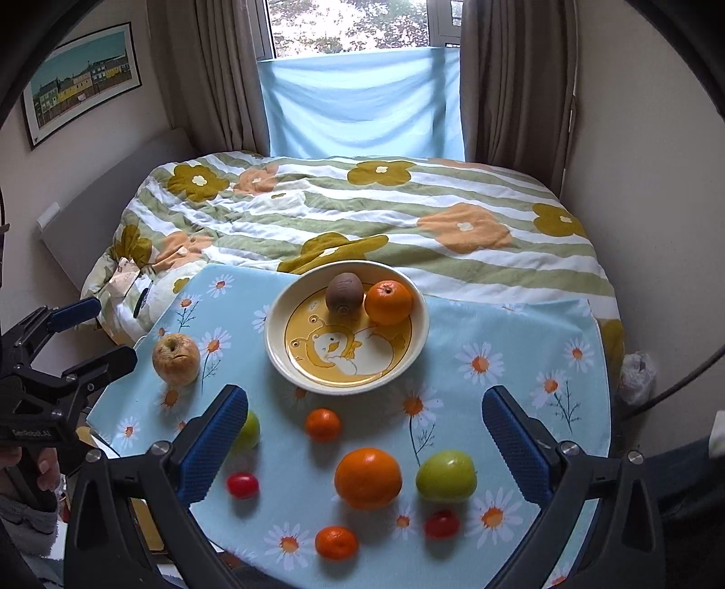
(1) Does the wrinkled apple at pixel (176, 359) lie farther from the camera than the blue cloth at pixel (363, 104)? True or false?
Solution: False
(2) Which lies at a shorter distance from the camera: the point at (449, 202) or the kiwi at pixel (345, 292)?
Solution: kiwi at pixel (345, 292)
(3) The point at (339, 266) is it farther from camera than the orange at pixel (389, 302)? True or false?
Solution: True
